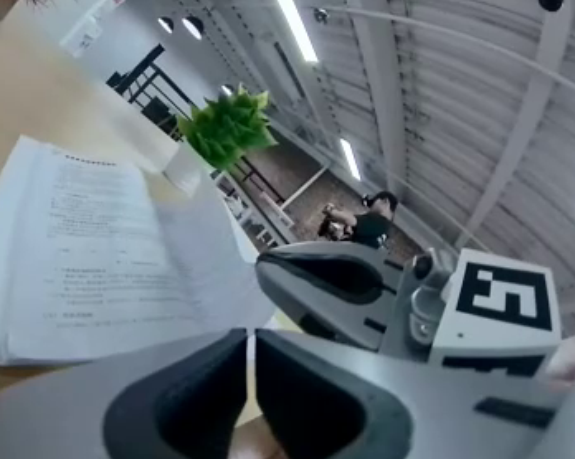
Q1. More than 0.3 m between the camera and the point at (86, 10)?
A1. yes

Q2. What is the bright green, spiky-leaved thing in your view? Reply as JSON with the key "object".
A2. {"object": "plant"}

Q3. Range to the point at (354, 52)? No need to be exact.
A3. 2.8 m

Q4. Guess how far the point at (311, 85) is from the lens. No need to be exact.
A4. 4.1 m

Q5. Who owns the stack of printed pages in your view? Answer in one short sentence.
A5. I can't tell from the photo who owns the printed pages.

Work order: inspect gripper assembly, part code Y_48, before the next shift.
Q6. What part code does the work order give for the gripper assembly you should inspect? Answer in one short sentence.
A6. The part code given is Y_48.

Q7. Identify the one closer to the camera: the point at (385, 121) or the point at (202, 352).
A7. the point at (202, 352)

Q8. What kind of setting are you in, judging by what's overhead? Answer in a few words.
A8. Indoors, under a high ceiling with strip lights

